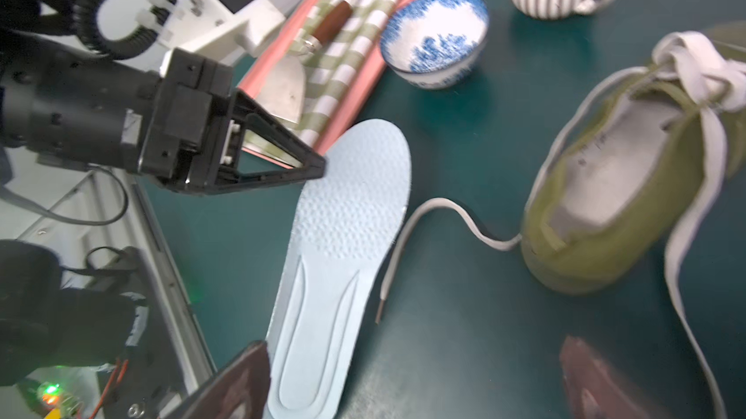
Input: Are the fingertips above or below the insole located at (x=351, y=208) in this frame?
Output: Below.
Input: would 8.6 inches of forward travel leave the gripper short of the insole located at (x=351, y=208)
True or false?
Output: False.
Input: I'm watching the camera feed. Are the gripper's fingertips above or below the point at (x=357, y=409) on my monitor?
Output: Above.
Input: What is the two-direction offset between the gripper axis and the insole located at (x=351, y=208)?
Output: 2.0 inches to the left, then 1.5 inches down.
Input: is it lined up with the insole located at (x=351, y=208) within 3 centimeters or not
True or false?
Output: False.
